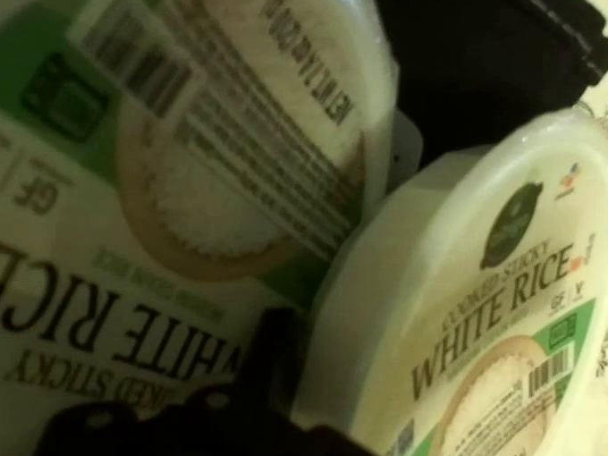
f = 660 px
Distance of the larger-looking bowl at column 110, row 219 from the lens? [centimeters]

11.0 cm.

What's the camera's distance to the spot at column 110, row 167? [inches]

4.2 in.

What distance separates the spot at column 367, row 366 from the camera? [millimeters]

133 mm.

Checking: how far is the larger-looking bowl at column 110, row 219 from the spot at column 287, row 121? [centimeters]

3.8 cm.

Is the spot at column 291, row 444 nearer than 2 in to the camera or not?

No.

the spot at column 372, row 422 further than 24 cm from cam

No.

